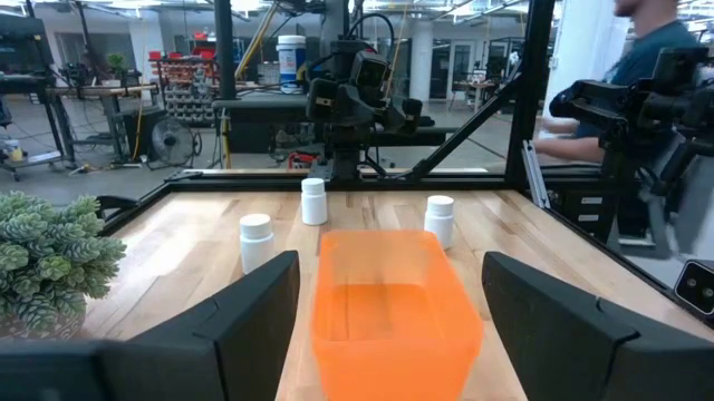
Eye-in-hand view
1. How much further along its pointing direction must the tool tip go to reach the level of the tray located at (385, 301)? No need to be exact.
roughly 24 centimeters
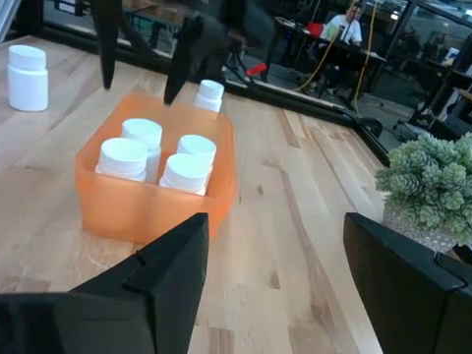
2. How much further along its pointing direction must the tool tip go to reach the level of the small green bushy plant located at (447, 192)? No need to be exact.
roughly 22 centimeters
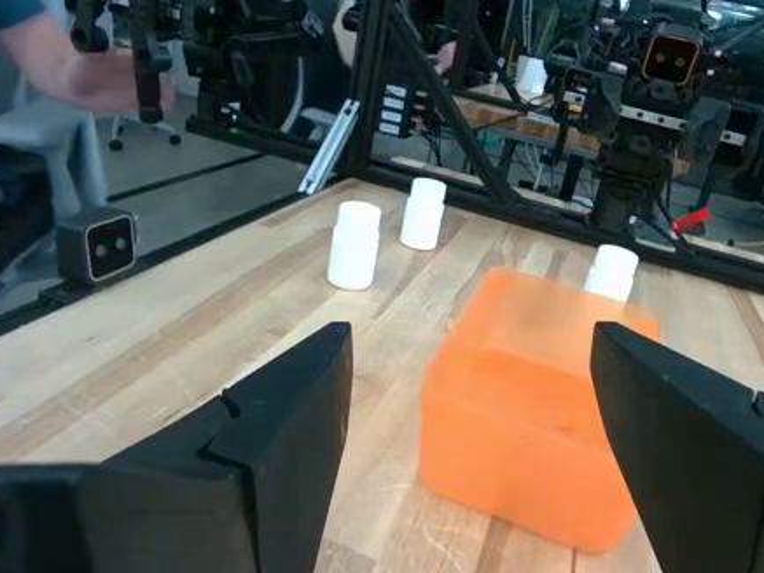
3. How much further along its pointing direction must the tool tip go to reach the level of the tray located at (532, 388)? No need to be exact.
roughly 26 centimeters
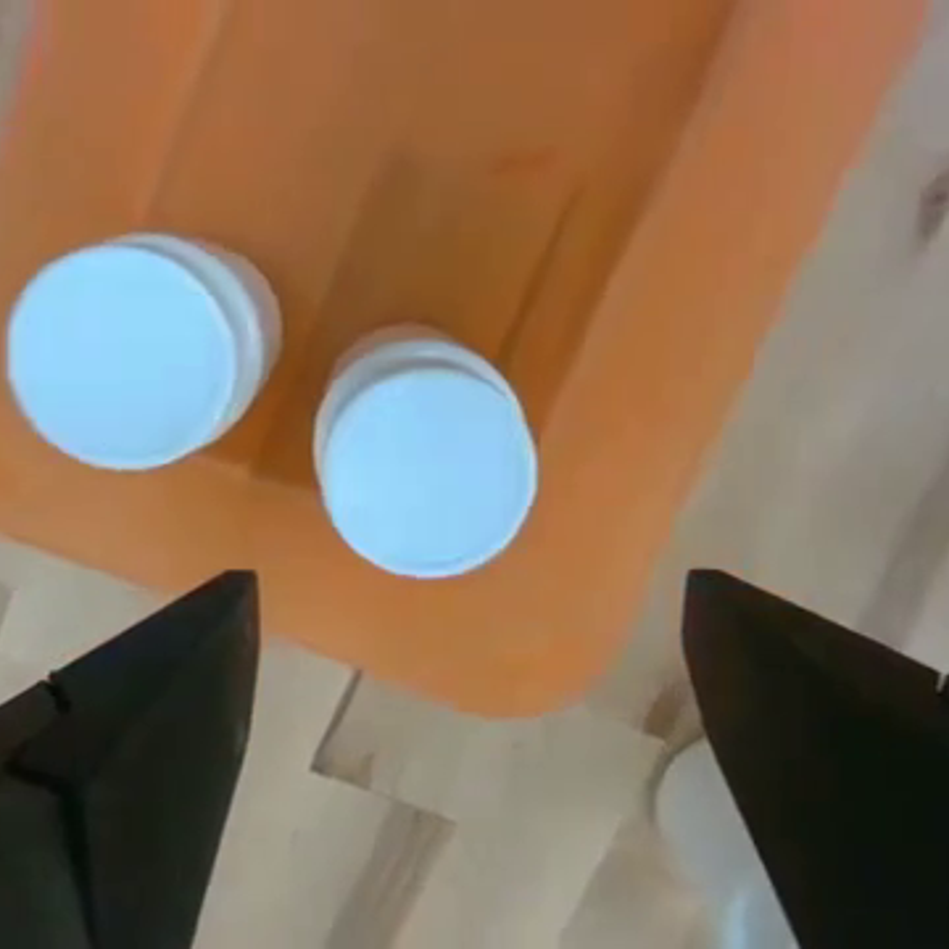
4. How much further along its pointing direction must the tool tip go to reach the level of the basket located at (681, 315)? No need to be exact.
roughly 12 centimeters
